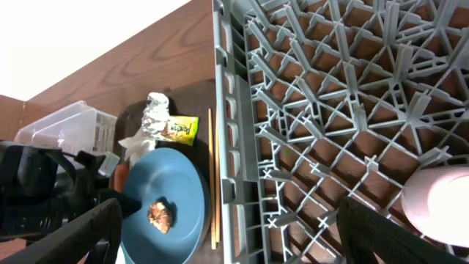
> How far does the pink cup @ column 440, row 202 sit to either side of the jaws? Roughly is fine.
Right: 15 cm.
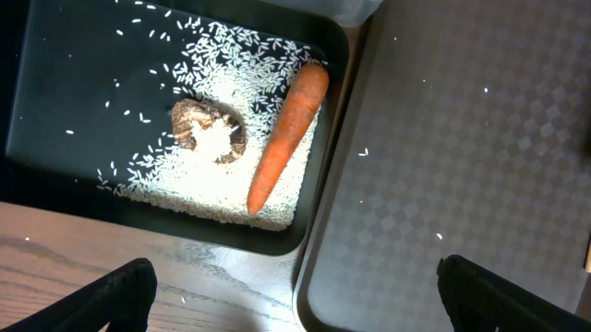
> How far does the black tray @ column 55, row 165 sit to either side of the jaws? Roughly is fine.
Left: 21 cm.
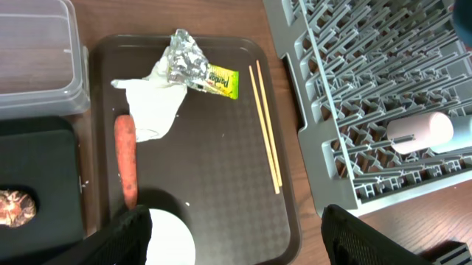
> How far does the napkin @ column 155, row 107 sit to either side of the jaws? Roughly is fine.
Left: 13 cm.
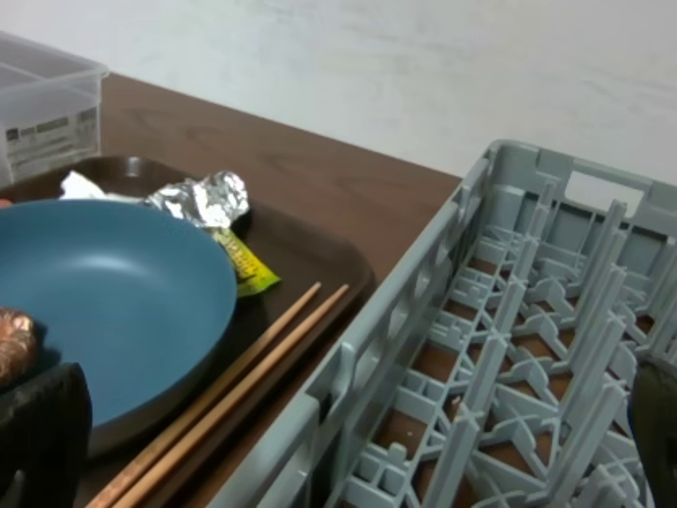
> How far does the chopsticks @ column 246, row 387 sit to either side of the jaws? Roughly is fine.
Left: 7 cm.
